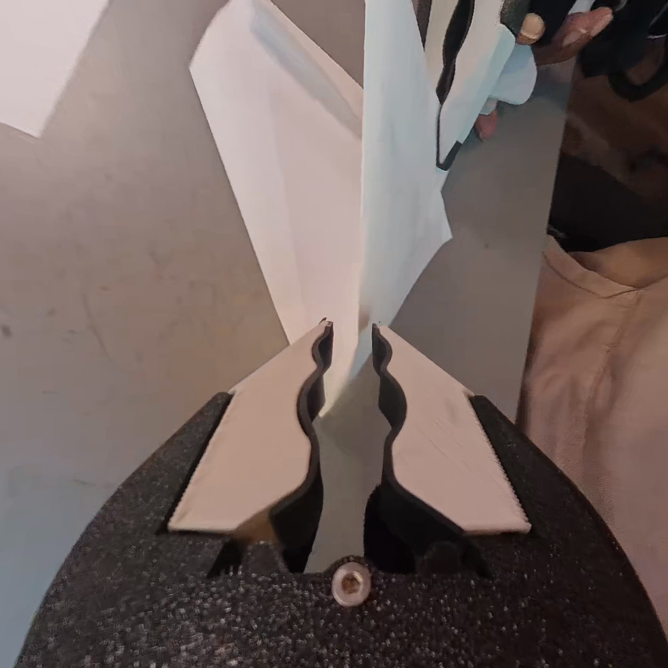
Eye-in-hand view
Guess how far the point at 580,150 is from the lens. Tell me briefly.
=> 141.6 centimetres from the camera.
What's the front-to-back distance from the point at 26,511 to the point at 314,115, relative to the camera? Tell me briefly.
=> 7.9 centimetres, approximately.
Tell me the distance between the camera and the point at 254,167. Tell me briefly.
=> 19.8 centimetres, roughly.
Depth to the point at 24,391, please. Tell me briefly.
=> Approximately 14.7 centimetres.
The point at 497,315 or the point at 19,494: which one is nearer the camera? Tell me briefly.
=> The point at 19,494 is closest.
